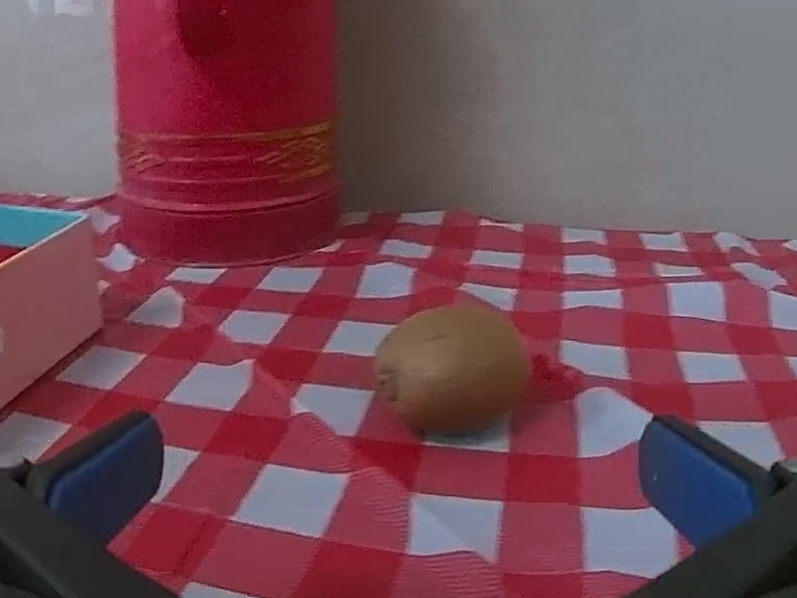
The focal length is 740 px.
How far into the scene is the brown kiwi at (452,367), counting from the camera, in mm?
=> Its depth is about 252 mm.
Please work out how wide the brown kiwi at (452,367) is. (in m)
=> Maybe 0.055 m.
